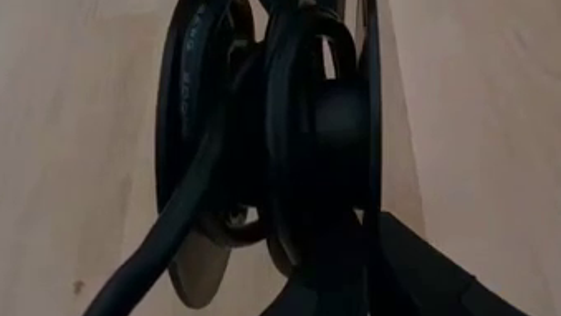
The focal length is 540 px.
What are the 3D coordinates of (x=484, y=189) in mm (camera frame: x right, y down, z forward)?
(87, 13, 223)

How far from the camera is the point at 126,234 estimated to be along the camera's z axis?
0.779 feet

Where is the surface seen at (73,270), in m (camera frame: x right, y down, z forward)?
(-0.086, 0.047, 0.232)

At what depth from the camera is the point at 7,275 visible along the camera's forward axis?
0.772 ft

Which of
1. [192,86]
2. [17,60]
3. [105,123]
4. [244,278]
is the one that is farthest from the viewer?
[17,60]

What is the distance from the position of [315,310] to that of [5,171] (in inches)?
9.45

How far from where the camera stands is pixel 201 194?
0.10 meters

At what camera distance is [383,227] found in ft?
0.31

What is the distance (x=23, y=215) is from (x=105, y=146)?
0.153 feet

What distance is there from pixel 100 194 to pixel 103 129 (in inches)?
1.43

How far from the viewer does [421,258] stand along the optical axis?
81mm

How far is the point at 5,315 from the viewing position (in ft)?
0.74

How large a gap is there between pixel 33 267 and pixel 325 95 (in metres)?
0.18

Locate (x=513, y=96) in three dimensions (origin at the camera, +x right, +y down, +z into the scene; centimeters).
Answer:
(11.1, -2.9, 24.5)

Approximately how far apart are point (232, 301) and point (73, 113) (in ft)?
0.43

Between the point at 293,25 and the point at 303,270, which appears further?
the point at 293,25

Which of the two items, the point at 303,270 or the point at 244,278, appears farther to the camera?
the point at 244,278

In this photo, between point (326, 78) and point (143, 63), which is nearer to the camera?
point (326, 78)

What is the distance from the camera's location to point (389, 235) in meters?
0.09

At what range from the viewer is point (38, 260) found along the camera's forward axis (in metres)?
0.24

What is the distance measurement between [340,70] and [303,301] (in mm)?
70

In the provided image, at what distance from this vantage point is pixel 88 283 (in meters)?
0.23

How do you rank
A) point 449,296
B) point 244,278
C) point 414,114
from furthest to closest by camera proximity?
point 414,114, point 244,278, point 449,296
